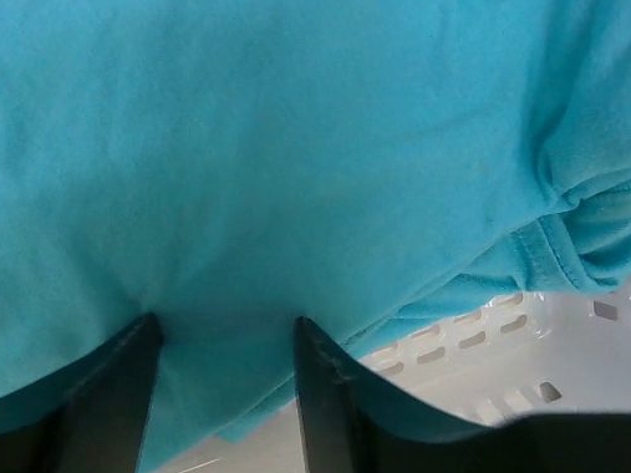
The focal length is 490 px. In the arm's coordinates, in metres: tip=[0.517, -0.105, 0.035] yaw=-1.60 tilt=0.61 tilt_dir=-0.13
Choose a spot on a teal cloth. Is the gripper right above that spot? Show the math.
Teal cloth: at (238, 151)
Where the gripper would land: (224, 328)
Offset right in the picture ≈ 0.003 m
Offset up in the picture ≈ 0.053 m
Picture right, in the arm's axes = (cos(yaw), sin(yaw)) = (cos(-1.60), sin(-1.60)) = (-0.029, -1.000)
Picture up, in the arm's axes = (-sin(yaw), cos(yaw)) = (1.000, -0.029)
Move = offset right × picture right + offset up × picture up = 0.003 × (-0.029, -1.000) + 0.053 × (1.000, -0.029) = (0.053, -0.005) m
Goal = tip + move = (0.517, -0.105) + (0.053, -0.005) = (0.570, -0.110) m
Length of the move = √(0.053² + (-0.005)²) = 0.053 m
Lined up (within 0.02 m)? 0.053 ≥ 0.02, so no
